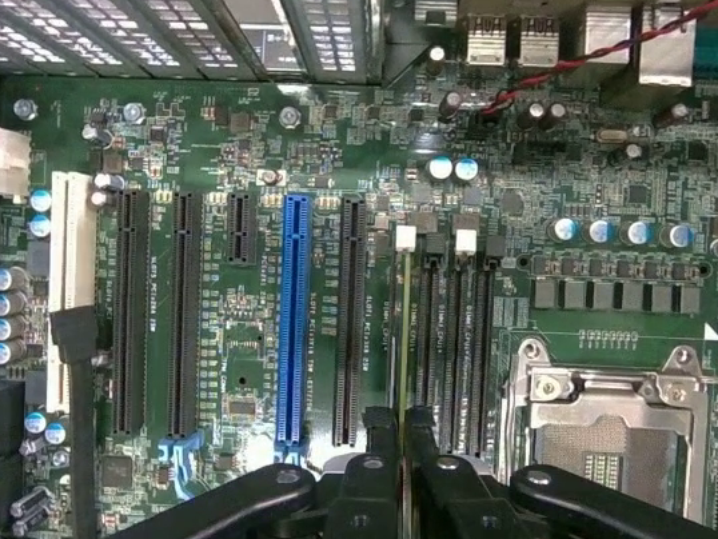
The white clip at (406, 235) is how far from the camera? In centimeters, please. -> I'd estimate 17.6 centimeters.
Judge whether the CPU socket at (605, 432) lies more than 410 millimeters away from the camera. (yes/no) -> No.
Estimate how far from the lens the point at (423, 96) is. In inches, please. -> Depth: 7.6 inches.
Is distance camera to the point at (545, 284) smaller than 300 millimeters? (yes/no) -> Yes.
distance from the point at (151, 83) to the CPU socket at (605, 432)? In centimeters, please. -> About 21.2 centimeters apart.
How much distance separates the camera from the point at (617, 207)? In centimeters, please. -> 19.1 centimeters.
